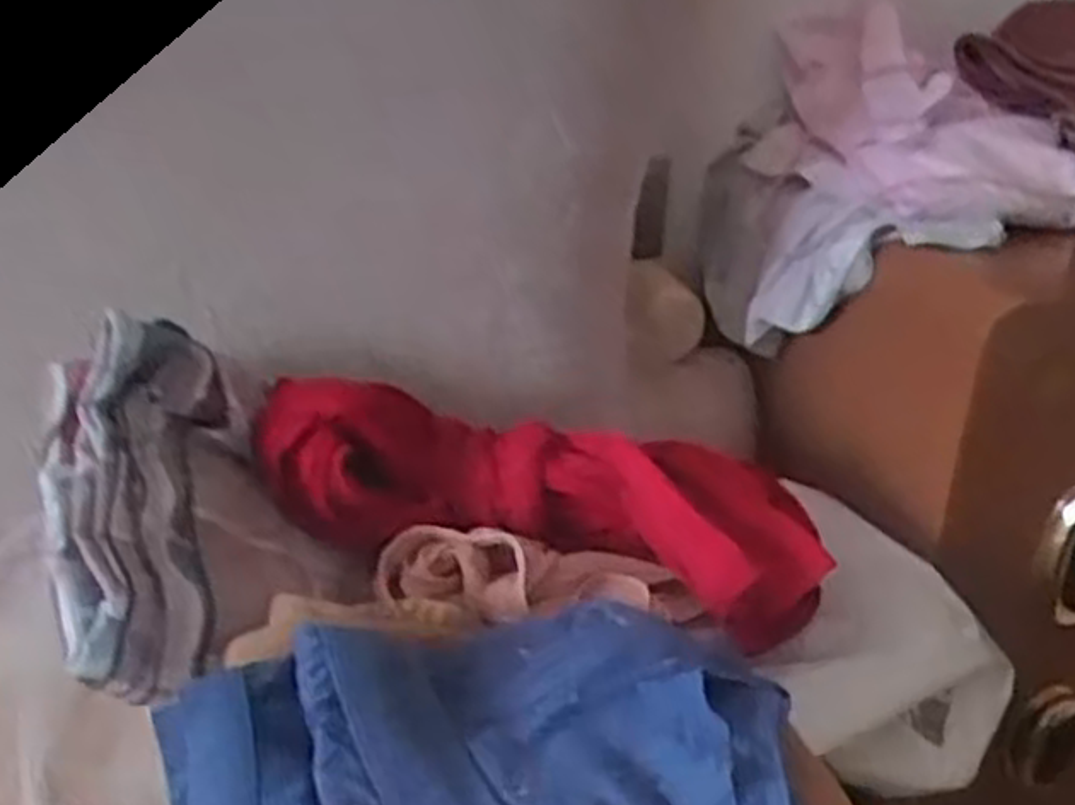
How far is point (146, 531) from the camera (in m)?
0.609
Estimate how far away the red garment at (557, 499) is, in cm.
74.5
